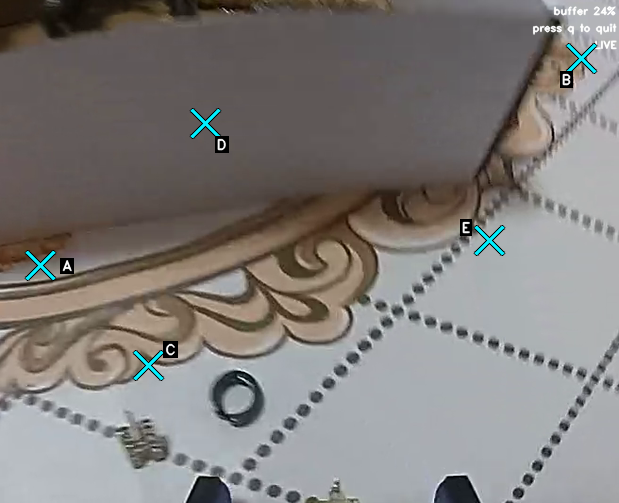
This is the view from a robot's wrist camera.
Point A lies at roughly 15.3 cm from the camera.
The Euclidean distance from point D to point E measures 9.1 cm.
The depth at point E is 17.1 cm.
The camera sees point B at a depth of 22.9 cm.
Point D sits 13.6 cm from the camera.
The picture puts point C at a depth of 14.1 cm.
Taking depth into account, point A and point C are 4.6 cm apart.
